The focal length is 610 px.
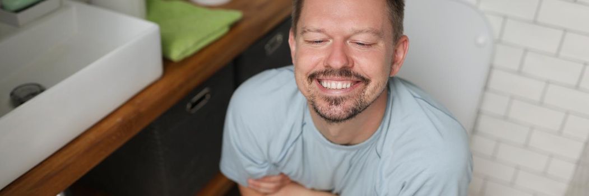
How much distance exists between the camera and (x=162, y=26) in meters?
1.71

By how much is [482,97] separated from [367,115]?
58cm

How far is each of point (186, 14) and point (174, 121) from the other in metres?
0.32

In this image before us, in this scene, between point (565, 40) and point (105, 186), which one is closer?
point (565, 40)

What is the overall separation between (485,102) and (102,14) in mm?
1101

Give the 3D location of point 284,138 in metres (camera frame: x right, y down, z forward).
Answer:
(-0.02, 0.10, 1.46)

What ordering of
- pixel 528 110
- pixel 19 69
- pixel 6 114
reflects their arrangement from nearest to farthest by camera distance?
pixel 6 114
pixel 19 69
pixel 528 110

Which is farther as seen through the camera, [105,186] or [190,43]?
[105,186]

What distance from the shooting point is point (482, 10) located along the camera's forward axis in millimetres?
1604

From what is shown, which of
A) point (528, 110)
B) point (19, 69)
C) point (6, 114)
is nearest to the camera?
point (6, 114)

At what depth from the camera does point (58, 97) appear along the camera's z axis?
50.3 inches

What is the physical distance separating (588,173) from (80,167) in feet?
4.01

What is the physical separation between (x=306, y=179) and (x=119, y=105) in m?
0.50

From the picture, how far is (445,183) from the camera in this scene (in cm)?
130

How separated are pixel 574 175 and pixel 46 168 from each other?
4.80ft

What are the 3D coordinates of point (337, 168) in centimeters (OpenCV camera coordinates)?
(10, 17, 147)

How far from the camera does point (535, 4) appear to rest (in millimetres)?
1527

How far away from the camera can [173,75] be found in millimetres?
1581

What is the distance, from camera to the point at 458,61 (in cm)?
154

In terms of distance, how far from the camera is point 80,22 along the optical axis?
1582 mm

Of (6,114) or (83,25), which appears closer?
(6,114)

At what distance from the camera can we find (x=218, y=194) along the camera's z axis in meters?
2.05

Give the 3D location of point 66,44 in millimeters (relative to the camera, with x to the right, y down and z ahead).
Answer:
(-585, -137, 1564)
